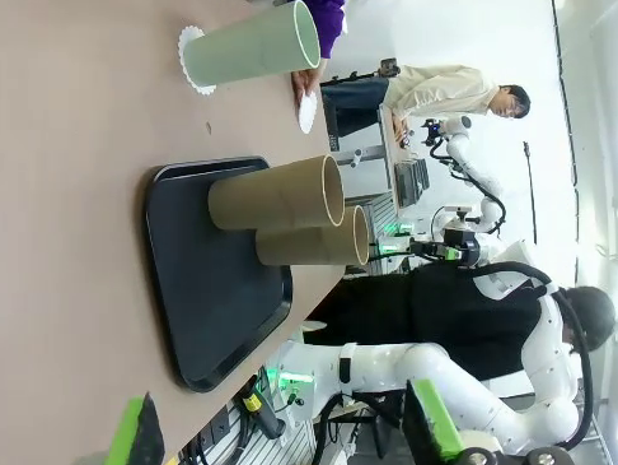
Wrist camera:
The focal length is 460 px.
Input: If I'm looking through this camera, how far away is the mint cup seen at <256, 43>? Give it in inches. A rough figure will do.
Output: 20 in
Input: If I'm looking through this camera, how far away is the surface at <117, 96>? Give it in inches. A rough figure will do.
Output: 17 in
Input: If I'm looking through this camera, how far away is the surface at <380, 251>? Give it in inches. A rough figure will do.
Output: 99 in
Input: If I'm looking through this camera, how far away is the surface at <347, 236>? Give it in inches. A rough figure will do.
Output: 25 in
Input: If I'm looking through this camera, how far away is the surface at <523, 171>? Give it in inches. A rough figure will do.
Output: 128 in
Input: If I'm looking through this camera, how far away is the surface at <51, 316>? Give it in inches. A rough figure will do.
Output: 13 in
